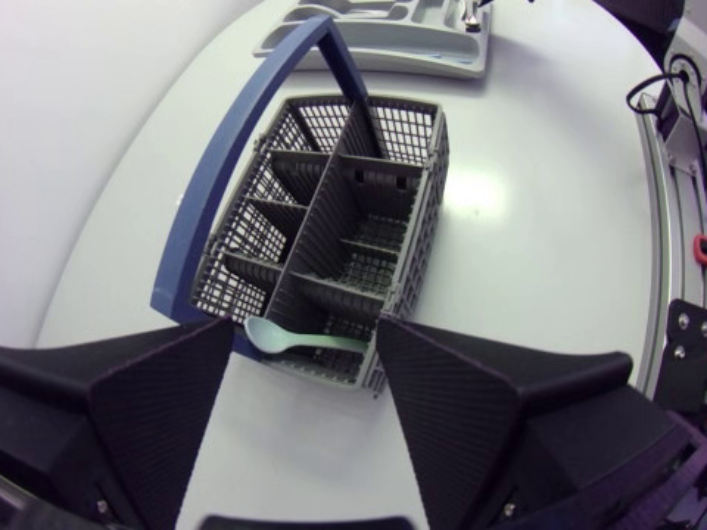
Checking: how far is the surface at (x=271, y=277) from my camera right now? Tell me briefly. Looks like 24.9 cm.
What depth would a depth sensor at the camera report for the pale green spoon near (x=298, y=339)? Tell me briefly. I'd say 21.5 cm.
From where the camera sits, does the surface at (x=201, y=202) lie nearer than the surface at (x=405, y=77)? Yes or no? yes
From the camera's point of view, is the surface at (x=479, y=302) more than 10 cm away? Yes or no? yes
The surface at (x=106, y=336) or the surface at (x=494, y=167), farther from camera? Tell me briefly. The surface at (x=106, y=336) is the more distant one.
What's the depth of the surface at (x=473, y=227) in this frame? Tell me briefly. Somewhere near 32.0 cm.
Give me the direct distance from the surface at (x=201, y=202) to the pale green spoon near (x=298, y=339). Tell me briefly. Straight line: 11.8 cm.
